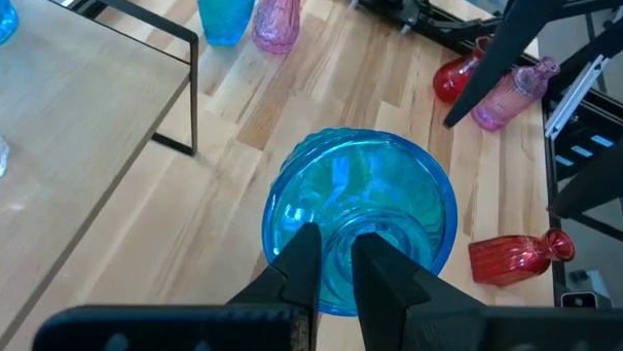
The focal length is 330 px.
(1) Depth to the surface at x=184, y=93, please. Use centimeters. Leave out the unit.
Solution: 43.0
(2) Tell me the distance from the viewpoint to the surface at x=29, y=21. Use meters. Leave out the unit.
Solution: 0.247
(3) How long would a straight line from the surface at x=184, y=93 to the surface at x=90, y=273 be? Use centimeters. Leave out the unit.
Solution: 23.7
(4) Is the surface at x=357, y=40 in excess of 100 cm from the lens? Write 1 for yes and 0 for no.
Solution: 0
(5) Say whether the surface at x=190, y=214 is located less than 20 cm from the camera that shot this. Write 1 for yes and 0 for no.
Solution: 0
